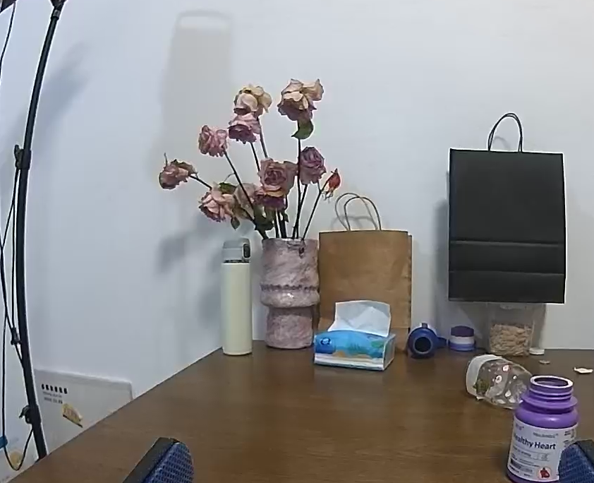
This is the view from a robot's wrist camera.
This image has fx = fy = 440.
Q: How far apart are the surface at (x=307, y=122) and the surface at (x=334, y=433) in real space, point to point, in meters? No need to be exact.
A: Approximately 0.55 meters.
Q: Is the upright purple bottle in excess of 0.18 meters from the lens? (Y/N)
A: Y
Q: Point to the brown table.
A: (x=343, y=481)
